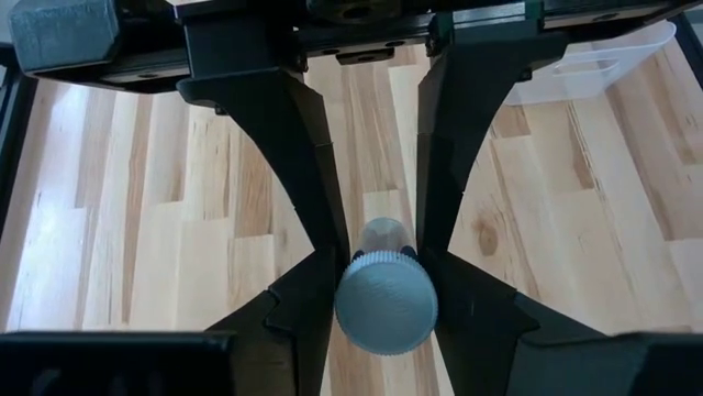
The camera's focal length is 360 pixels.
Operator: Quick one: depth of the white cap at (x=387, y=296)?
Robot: Approximately 8.9 centimeters
